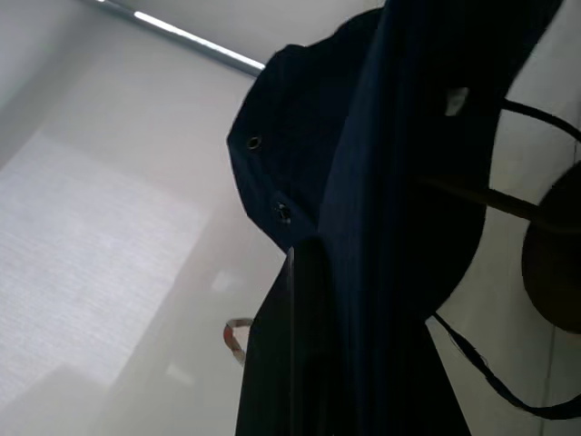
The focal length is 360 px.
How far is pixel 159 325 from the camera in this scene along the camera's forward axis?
630mm

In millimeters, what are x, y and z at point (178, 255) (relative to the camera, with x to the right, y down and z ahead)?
(-212, 68, 675)

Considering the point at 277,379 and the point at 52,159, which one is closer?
the point at 277,379

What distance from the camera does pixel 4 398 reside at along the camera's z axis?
0.564 metres

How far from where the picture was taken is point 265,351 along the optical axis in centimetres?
6.8

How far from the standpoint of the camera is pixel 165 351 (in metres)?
0.617

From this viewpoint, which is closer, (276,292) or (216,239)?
(276,292)

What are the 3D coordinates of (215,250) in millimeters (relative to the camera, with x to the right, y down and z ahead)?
(-144, 59, 685)

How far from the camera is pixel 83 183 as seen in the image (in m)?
0.696

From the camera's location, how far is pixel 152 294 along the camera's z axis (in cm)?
64.7

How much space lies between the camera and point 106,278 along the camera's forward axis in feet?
2.117

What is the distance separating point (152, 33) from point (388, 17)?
912mm

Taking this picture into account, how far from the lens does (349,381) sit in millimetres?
61

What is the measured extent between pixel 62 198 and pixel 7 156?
142mm

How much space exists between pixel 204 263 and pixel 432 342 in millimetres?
637

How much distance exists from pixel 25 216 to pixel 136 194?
0.660 ft

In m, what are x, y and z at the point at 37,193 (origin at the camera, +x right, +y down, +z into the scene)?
(-0.485, -0.049, 0.677)

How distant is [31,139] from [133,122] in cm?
20.0

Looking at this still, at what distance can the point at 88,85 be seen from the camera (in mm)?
764

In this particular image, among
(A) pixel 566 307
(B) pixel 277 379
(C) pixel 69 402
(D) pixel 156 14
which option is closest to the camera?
(B) pixel 277 379

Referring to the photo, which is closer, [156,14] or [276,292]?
[276,292]

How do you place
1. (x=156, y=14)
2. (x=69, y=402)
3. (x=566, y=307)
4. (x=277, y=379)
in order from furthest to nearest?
(x=156, y=14) → (x=69, y=402) → (x=566, y=307) → (x=277, y=379)

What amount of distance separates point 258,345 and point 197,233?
64.6 cm
